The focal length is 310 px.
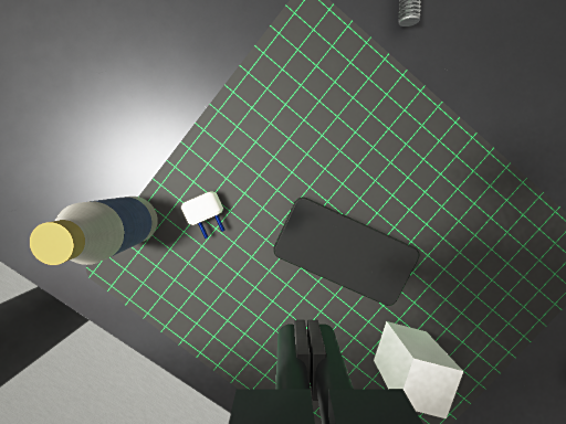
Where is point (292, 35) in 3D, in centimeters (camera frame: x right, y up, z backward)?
(0.9, 17.8, -31.1)

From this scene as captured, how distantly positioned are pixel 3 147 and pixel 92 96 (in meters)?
0.109

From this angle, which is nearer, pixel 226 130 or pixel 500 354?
pixel 226 130

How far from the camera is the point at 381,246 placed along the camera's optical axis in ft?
1.077

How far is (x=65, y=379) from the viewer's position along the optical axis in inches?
39.75

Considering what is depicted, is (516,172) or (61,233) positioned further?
(516,172)

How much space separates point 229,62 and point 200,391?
36.6 centimetres

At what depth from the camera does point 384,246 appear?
0.328m

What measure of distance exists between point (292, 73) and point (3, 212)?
342 millimetres

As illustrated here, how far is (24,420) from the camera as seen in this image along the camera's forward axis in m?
1.026

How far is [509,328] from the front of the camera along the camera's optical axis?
0.348 m

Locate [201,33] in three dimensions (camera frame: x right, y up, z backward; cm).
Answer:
(-8.2, 18.1, -31.2)

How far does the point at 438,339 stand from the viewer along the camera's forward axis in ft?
1.146

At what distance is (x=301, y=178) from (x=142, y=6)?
23.5 cm

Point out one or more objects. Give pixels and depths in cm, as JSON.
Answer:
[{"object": "plug", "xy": [203, 210], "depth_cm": 30.7}, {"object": "block", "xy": [418, 369], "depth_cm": 27.7}, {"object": "phone", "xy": [345, 252], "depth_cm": 32.9}, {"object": "bottle", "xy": [94, 231], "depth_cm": 23.4}]

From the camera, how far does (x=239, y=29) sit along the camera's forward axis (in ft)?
1.023

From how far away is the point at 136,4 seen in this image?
30.9cm

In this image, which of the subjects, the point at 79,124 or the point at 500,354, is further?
the point at 500,354
